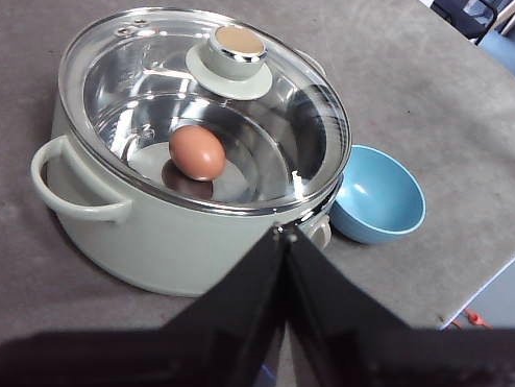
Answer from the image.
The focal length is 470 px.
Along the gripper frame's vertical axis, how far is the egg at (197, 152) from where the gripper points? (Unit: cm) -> 8.3cm down
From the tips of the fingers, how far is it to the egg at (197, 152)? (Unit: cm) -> approximately 29.5cm
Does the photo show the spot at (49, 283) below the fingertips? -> yes
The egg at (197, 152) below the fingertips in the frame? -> no
